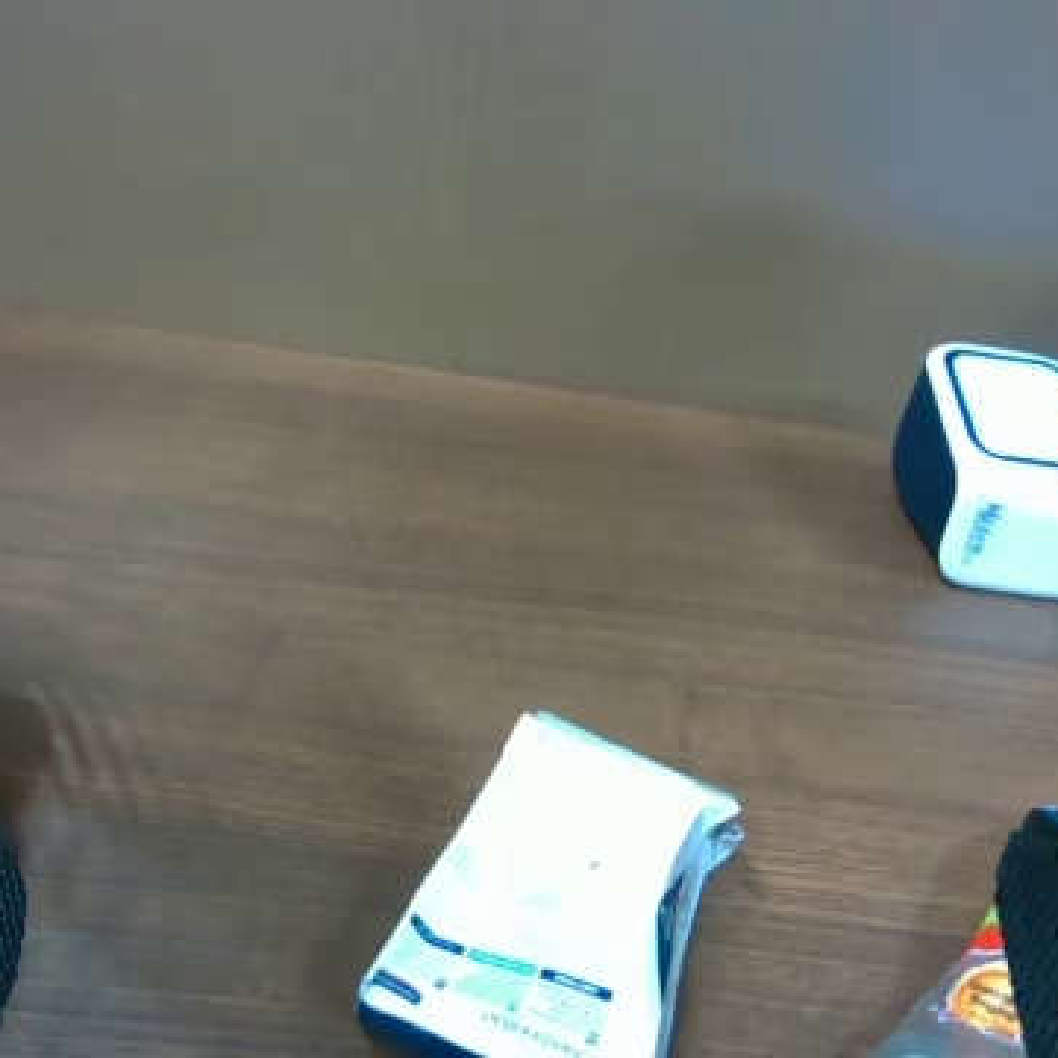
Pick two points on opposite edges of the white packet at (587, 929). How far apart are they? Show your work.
Physical size ≈ 7.4 cm
Edge pixels: (436, 862), (680, 971)
Size in the image = sqrt((680 - 436)^2 + (971 - 862)^2) = 267 px
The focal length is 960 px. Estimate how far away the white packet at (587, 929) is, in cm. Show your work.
Depth = focal length * physical size / size in the image = 960 * 7.4 / 267 = 26.6 cm
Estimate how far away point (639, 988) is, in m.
0.246
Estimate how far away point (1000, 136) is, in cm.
52.6
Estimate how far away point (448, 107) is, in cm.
54.1
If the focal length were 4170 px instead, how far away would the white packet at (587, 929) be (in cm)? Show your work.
Depth = focal length * physical size / size in the image = 4170 * 7.4 / 267 = 115.6 cm
